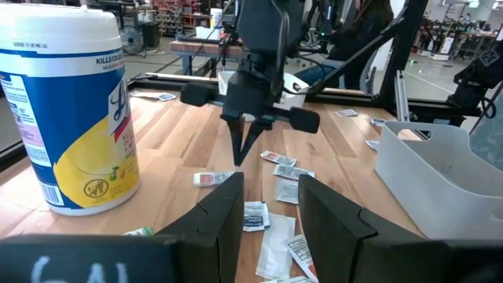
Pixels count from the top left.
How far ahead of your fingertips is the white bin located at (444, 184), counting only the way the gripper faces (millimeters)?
143 mm

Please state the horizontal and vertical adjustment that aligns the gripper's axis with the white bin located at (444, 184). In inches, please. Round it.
8 in right, 3 in down

